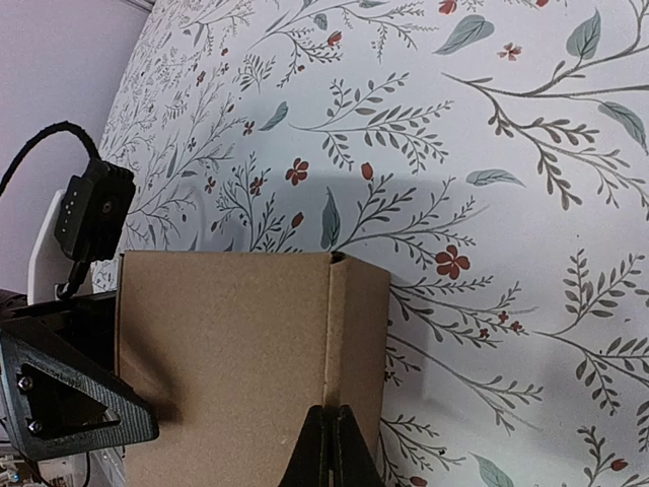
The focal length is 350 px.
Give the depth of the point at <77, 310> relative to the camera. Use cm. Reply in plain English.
The point at <77, 310> sits about 16 cm away.
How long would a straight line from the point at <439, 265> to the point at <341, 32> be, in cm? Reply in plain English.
Estimated: 16 cm.
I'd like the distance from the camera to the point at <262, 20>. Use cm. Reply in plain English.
The depth is 26 cm.
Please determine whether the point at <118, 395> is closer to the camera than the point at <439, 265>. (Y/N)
Y
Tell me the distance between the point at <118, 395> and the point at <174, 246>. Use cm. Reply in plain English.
About 19 cm, straight-line.
